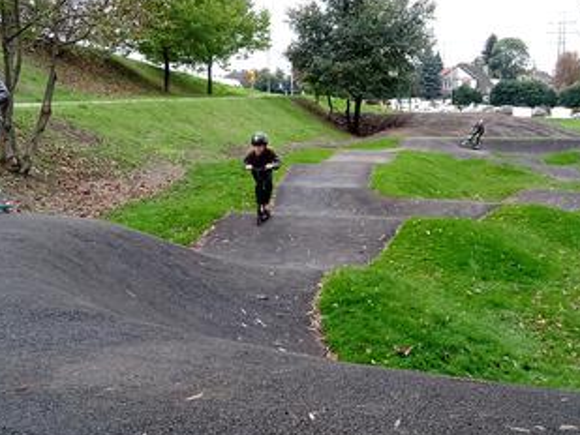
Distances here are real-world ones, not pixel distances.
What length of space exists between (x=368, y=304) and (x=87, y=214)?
7752 mm

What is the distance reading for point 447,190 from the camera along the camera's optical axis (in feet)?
74.9

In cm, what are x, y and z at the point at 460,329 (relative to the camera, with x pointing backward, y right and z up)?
(-987, 203, -132)

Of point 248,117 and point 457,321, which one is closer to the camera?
point 457,321

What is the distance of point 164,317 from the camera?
8.37 m

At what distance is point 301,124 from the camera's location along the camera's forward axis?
1792 inches

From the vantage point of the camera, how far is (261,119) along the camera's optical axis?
42232 millimetres

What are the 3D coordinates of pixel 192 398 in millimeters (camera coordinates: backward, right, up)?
(-4717, -532, -997)

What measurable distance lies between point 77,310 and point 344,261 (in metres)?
7.18

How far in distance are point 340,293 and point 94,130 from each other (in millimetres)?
16104

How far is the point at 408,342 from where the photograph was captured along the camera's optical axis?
30.7 feet

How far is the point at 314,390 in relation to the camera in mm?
4889

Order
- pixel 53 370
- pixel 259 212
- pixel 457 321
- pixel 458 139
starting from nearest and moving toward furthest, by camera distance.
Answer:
pixel 53 370, pixel 457 321, pixel 259 212, pixel 458 139

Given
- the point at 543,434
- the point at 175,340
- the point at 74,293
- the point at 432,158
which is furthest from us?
the point at 432,158

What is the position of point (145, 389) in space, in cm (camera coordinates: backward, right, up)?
(-489, -82, -98)

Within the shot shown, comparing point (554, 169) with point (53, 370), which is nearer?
point (53, 370)

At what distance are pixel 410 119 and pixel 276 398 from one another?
46306mm

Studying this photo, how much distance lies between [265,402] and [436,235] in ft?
33.4

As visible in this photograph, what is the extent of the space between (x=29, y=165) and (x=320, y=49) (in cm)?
2948

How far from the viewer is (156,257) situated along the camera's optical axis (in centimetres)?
1065

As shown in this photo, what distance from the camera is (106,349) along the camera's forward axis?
226 inches

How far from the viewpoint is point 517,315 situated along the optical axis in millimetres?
11449

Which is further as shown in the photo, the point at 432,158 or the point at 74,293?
the point at 432,158
